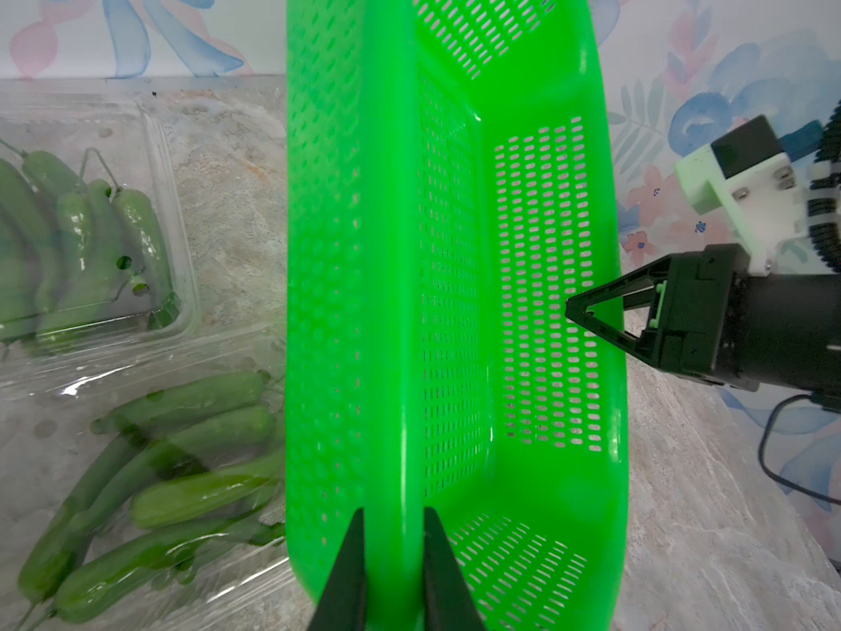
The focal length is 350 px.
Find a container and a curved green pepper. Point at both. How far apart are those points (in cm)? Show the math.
Container: pixel (16, 443), depth: about 20.8 cm
Curved green pepper: pixel (191, 401), depth: about 20.7 cm
Gap across the image: about 10.7 cm
Depth gap = 20.8 - 20.7 = 0.1 cm
Total distance = sqrt(gap across the image^2 + depth gap^2) = sqrt(10.7^2 + 0.1^2) = 10.7 cm
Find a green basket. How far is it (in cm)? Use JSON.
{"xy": [457, 406], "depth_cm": 26.1}
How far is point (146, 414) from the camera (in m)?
0.20
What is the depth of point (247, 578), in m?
0.21
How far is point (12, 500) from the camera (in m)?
0.20
